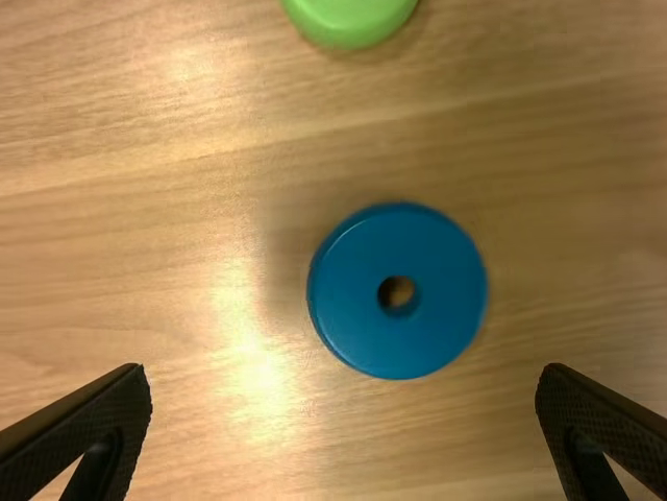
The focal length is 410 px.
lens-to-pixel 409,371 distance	15.2 centimeters.
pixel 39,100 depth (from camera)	16.2 centimeters.
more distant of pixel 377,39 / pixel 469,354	Pixel 469,354.
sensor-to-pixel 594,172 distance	15.9 centimeters.
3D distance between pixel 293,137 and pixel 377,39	4.7 centimeters.
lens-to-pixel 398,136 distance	15.9 centimeters.
